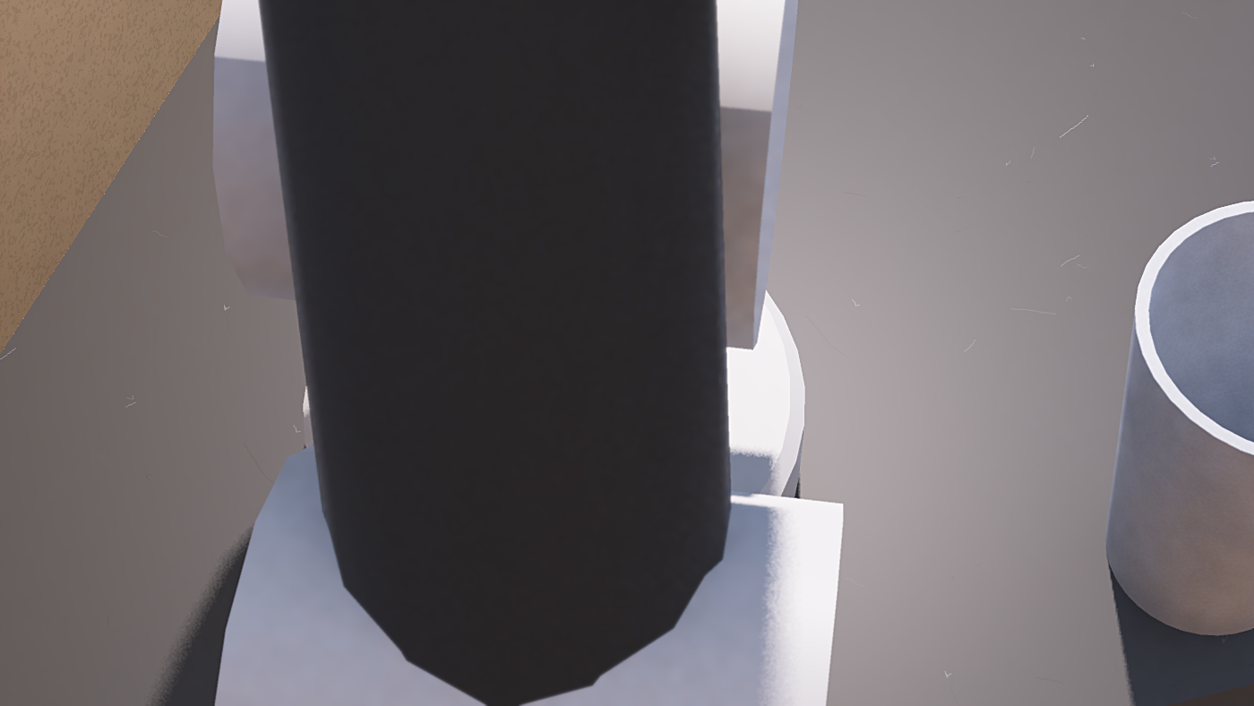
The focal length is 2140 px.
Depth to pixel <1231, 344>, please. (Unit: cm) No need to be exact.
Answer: 54 cm
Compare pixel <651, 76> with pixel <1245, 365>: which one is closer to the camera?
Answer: Pixel <651, 76>
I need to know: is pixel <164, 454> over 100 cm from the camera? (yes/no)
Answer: No
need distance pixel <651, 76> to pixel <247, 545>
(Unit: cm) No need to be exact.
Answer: 28 cm
